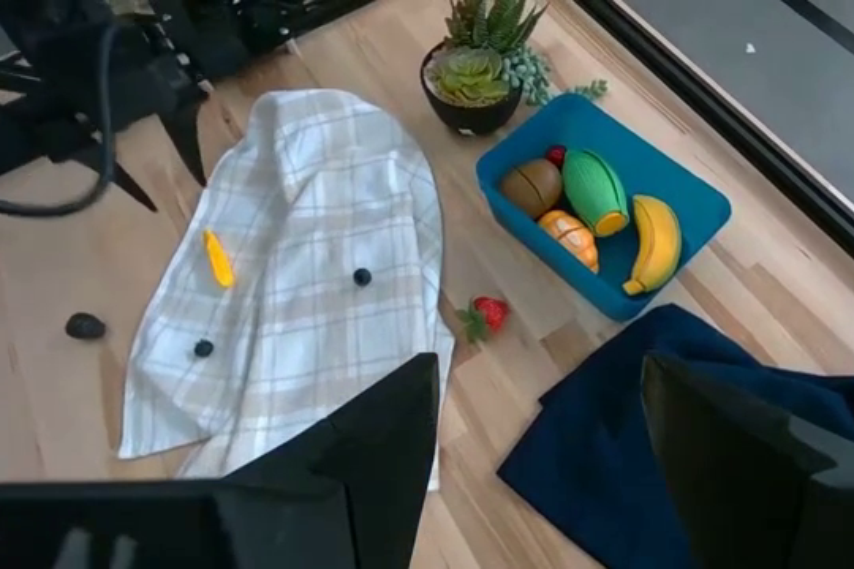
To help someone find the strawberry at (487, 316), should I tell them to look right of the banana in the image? no
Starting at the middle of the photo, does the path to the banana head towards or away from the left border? away from
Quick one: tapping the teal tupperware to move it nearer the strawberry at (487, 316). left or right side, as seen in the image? right
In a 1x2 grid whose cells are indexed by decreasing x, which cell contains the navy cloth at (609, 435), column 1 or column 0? column 0
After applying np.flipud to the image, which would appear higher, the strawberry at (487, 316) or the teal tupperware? the strawberry
